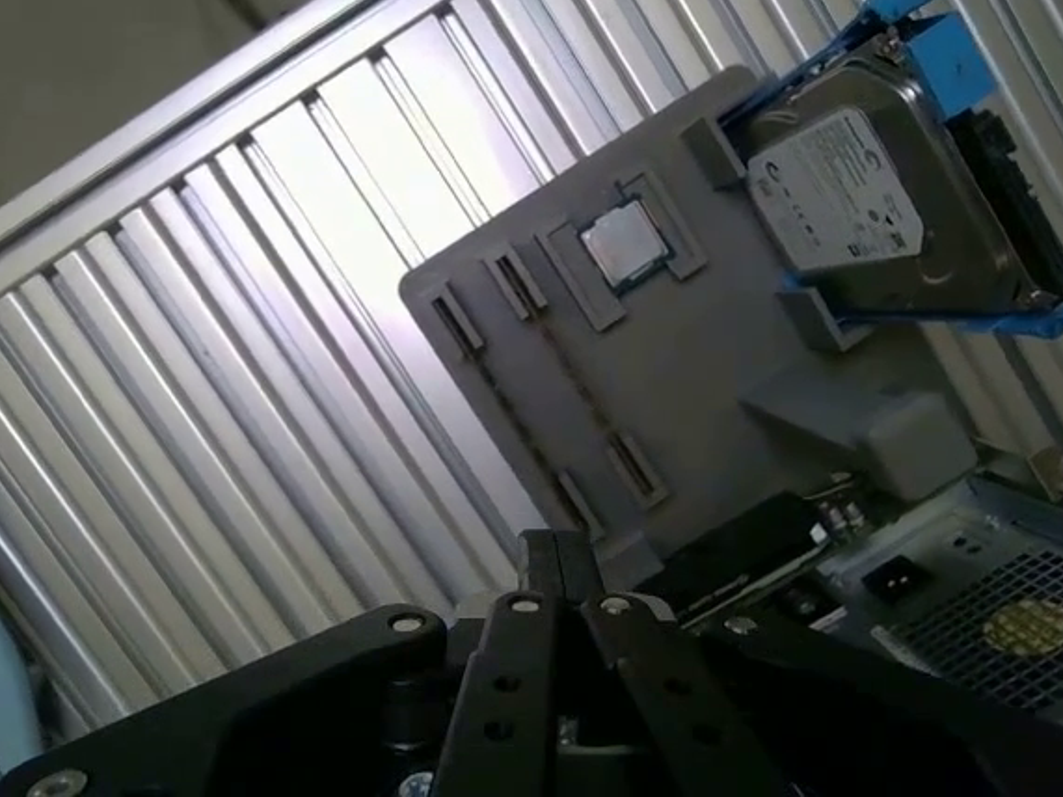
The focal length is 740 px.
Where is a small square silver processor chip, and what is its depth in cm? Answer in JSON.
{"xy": [624, 243], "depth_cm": 35.1}
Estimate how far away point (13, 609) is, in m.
0.379
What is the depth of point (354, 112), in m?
0.361
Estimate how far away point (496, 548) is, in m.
0.381
